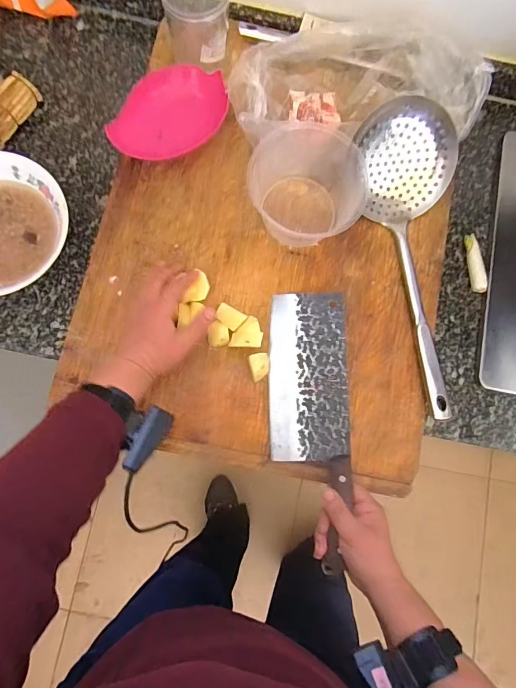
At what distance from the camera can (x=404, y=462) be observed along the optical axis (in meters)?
0.494

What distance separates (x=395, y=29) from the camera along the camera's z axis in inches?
18.63

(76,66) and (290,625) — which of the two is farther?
(290,625)

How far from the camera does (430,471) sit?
1336 mm

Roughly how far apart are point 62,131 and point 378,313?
513 mm

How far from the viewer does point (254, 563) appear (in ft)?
4.040

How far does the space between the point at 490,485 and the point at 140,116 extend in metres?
1.416

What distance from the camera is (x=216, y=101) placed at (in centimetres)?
51.2

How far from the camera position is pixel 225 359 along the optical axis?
505 mm

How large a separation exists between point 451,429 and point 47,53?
2.562 feet

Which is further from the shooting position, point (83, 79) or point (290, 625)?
point (290, 625)

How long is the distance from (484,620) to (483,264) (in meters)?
1.196

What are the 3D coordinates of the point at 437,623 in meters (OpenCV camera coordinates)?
(0.171, 0.265, 0.377)

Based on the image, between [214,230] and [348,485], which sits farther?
[214,230]

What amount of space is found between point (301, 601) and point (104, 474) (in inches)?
35.53

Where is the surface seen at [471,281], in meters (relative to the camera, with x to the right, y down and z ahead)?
(0.304, -0.090, 0.566)

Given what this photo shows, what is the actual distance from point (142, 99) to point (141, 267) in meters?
0.205

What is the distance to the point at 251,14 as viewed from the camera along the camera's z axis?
555mm

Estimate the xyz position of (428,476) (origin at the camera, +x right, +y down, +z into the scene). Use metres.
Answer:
(0.573, 0.447, 1.337)

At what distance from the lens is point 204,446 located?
0.491 meters

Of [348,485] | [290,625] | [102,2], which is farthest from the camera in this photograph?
[290,625]

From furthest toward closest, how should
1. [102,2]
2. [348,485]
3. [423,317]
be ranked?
[102,2] → [423,317] → [348,485]

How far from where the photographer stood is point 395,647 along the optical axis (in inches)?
14.77
